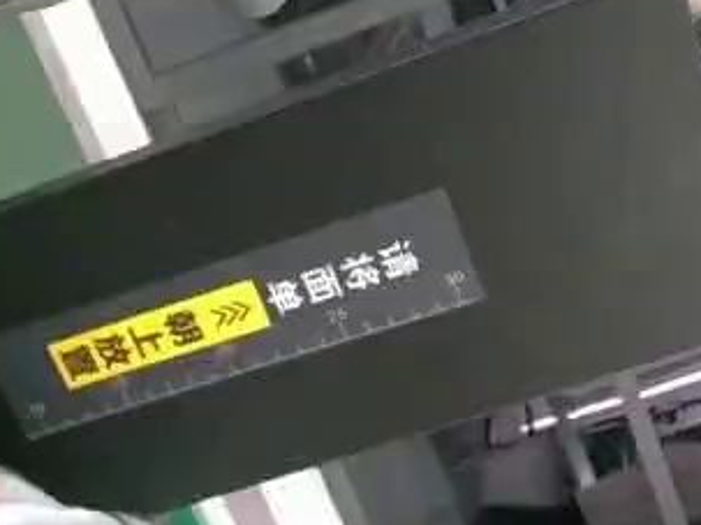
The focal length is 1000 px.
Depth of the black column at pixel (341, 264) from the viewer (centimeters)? Depth: 39 centimeters.
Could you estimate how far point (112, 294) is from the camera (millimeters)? It's 404 millimeters away.
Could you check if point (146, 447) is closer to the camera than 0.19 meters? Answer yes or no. No.
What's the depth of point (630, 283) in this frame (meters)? I'd estimate 0.38 meters.
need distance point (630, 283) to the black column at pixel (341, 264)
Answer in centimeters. Somewhere around 11 centimeters.
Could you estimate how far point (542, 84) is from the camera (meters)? Maybe 0.35 meters.
